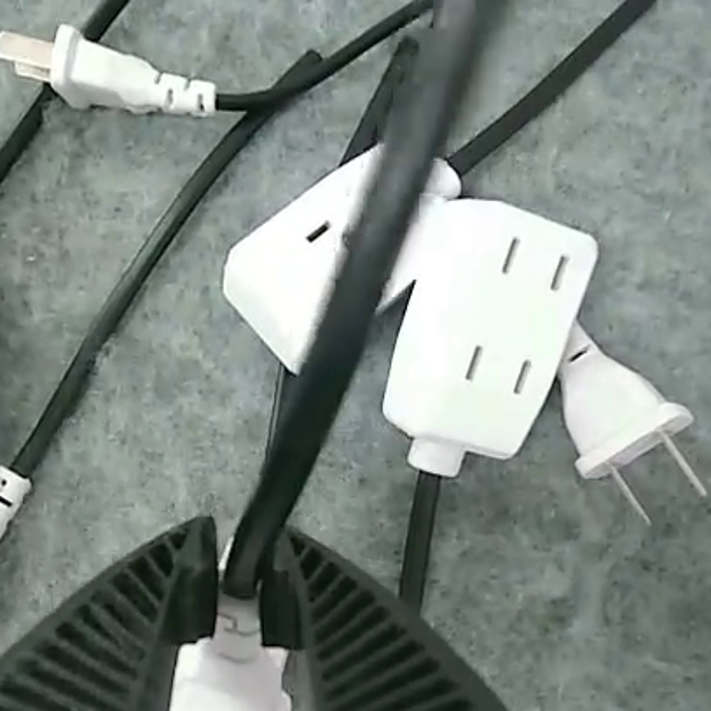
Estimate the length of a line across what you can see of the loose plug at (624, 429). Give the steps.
Real size ~ 2.3 cm
Endpoints: (587, 477), (656, 389)
Size in the image = sqrt((656 - 587)**2 + (477 - 389)**2) = 112 px
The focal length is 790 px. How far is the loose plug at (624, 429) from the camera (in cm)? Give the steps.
Depth = focal length * real size / size in the image = 790 * 2.3 / 112 = 16.2 cm
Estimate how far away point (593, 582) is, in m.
0.175
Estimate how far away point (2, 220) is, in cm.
20.3
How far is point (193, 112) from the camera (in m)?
0.197
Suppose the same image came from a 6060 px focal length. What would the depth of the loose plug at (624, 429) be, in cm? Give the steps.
Depth = focal length * real size / size in the image = 6060 * 2.3 / 112 = 124.4 cm
